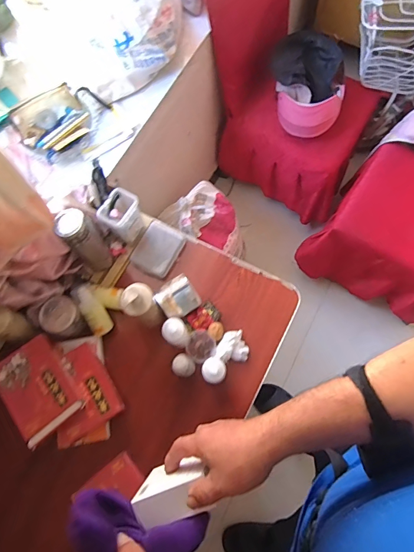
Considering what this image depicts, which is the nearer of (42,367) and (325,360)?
(42,367)

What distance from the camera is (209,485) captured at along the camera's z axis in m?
0.40

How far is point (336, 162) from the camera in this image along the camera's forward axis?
1411mm

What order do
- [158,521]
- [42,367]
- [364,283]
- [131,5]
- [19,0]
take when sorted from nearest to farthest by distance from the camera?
[158,521], [42,367], [131,5], [19,0], [364,283]

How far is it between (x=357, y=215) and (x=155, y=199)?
0.67 m

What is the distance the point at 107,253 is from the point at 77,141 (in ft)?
1.04

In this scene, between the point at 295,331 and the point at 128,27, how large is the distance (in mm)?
1217

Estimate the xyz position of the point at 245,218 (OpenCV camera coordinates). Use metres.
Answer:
(0.176, -0.261, 1.723)

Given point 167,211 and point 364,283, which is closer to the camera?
point 167,211

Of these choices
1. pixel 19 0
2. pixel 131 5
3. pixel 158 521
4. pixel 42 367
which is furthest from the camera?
pixel 19 0

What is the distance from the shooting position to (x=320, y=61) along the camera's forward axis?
4.296 ft

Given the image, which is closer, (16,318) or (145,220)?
(16,318)

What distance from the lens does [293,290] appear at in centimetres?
86.3

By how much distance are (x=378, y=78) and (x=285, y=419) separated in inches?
56.36

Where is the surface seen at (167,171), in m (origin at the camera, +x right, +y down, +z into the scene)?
(-0.130, -0.347, 1.252)

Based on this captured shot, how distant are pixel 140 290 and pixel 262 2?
103.8 cm

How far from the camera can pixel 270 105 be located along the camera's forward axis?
4.467 feet

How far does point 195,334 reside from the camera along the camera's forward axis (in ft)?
2.69

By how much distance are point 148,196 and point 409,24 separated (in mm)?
993

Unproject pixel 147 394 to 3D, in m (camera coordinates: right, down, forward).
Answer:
(-0.128, 0.254, 0.813)

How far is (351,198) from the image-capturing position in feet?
4.15

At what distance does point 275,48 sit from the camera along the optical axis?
127.7cm

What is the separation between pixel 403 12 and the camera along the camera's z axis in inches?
47.05
